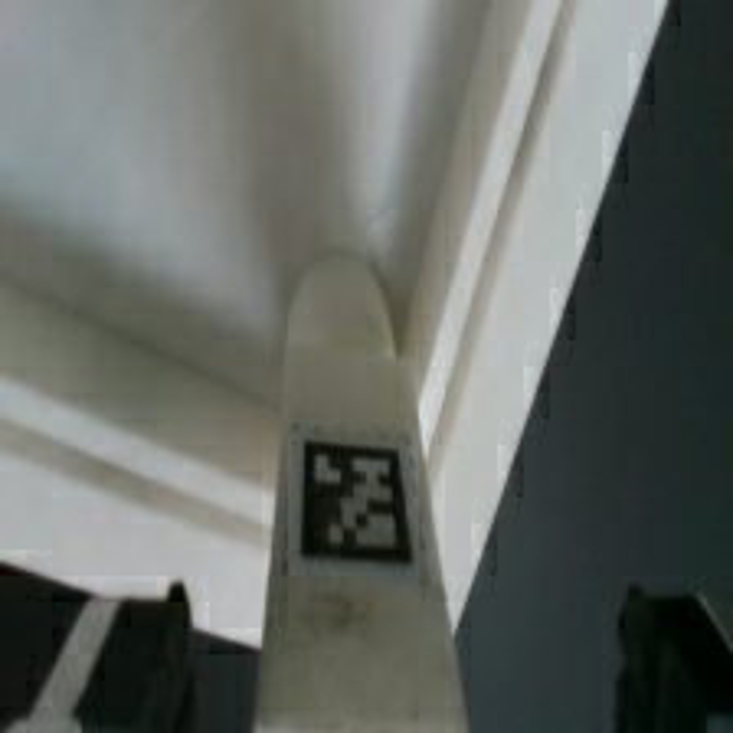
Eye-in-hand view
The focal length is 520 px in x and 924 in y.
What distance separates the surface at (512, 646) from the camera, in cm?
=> 21
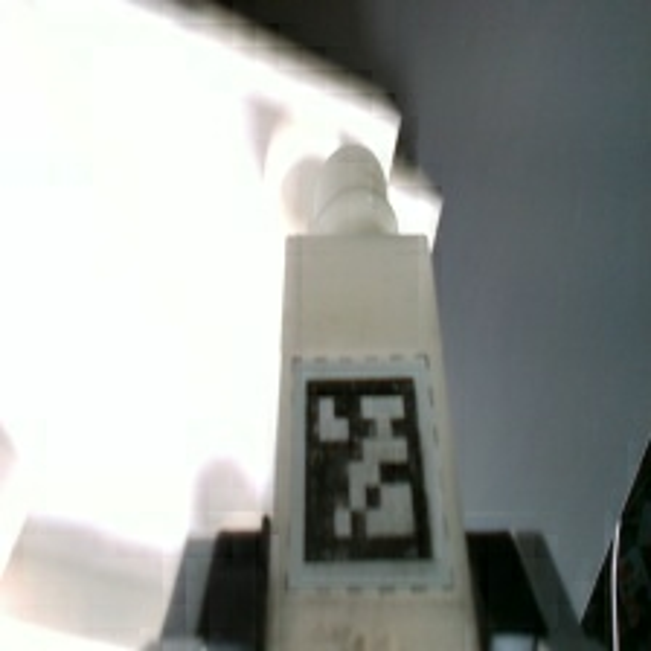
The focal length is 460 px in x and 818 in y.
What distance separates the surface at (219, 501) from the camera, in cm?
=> 21
